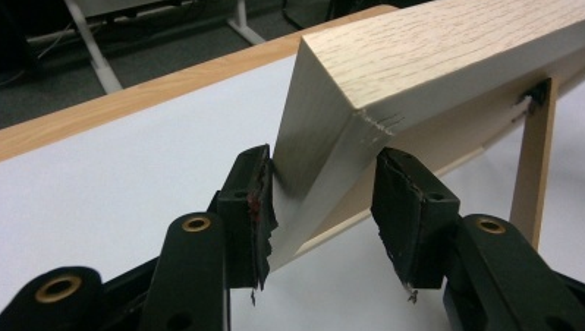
### How far do you reckon the surface at (21, 166) is from the chipped mitre joint @ (377, 122)? Reply in plain English.
It comes to 34.8 centimeters.

### How far do you reckon the surface at (379, 54) is from the surface at (307, 312)? Reply in plain English.
It comes to 18.4 centimeters.

### How far do you reckon the surface at (346, 79) is from the surface at (496, 155)? Reply in plain English.
It comes to 30.5 centimeters.

### How far do you reckon the surface at (560, 251) is from the surface at (53, 12)? Reply in plain English.
It comes to 212.5 centimeters.

### Camera distance of the chipped mitre joint @ (377, 122)? Reply in plain English.
It's 8.4 centimeters away.

### In terms of distance from the camera, does the surface at (21, 166) exceed the surface at (346, 79)? Answer yes or no.
yes

### What's the distance from my viewpoint to the surface at (496, 155)? Reply in plain English.
Roughly 31.4 centimeters.

